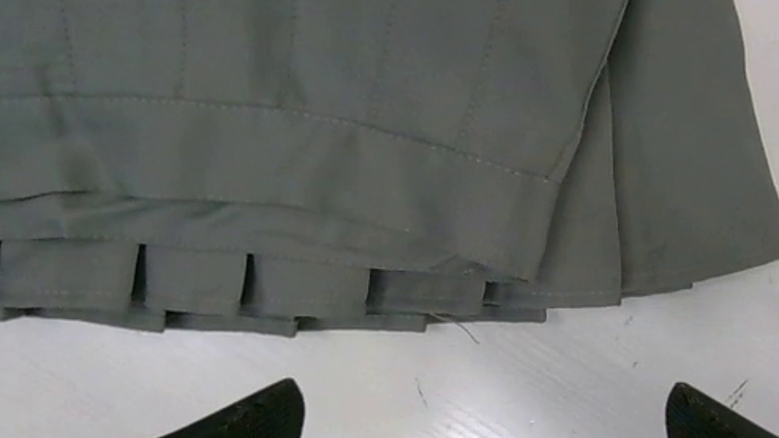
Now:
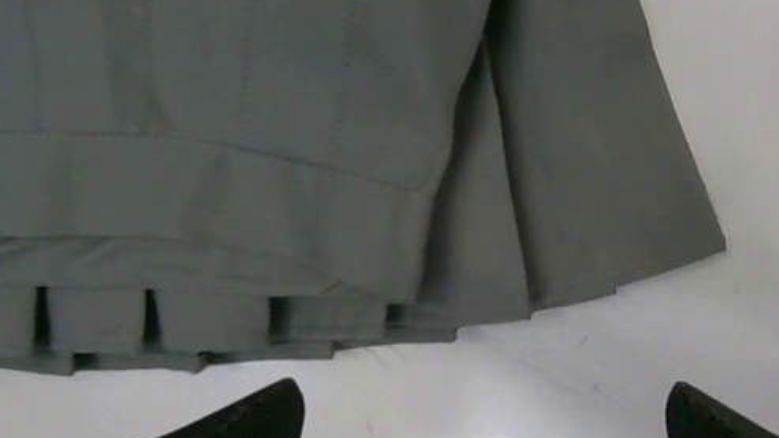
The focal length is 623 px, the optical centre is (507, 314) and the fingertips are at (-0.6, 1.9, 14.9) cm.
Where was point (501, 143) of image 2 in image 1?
[611, 139]
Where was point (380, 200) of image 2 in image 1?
[507, 183]
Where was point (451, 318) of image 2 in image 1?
[542, 300]
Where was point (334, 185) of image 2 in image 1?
[462, 167]
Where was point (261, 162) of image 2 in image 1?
[390, 141]
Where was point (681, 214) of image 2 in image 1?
[755, 218]
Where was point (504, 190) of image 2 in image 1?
[609, 184]
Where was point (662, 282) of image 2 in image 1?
[732, 281]
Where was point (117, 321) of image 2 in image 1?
[217, 283]
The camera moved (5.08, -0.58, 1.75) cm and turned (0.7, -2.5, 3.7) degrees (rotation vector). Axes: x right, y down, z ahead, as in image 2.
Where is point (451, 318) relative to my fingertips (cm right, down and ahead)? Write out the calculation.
In image 1: (542, 300)
Lens distortion: small
With the camera's turn undone = (542, 300) rotated by (-0.7, 2.5, -3.7) degrees = (569, 304)
Parallax in x = 569 - 451 = 118 px
Pixels from centre = 569 - 507 = 62 px
Depth = (focal length * move right - pixels from centre * move ahead) / parallax = (623 * 5.08 - 62 * 1.75) / 118 = (3164.84 - 108.5) / 118 = 3056.34 / 118 = 25.9 cm
Right of the camera = (x - centre x) * depth / focal length = (451 - 507) * 25.9 / 623 = -2.3 cm
Down from the camera = (y - centre y) * depth / focal length = (318 - 314) * 25.9 / 623 = 0.2 cm
From the fingertips = (right, down, depth) - fingertips = (-2.3, 0.2, 25.9) - (-0.6, 1.9, 14.9) = (-1.7, -1.7, 11.0) cm
Would the fingertips close on that exact spot? no
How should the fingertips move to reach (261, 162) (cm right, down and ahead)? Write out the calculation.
In image 1: (390, 141)
Lens distortion: small
With the camera's turn undone = (390, 141) rotated by (-0.7, 2.5, -3.7) degrees = (408, 157)
Parallax in x = 408 - 261 = 147 px
Pixels from centre = 408 - 507 = -99 px
Depth = (focal length * move right - pixels from centre * move ahead) / parallax = (623 * 5.08 - (-99) * 1.75) / 147 = (3164.84 - (-173.25)) / 147 = 3338.09 / 147 = 22.7 cm
Right of the camera = (x - centre x) * depth / focal length = (261 - 507) * 22.7 / 623 = -9.0 cm
Down from the camera = (y - centre y) * depth / focal length = (162 - 314) * 22.7 / 623 = -5.5 cm
From the fingertips = (right, down, depth) - fingertips = (-9.0, -5.5, 22.7) - (-0.6, 1.9, 14.9) = (-8.4, -7.4, 7.8) cm
Would the fingertips close on that exact spot? no
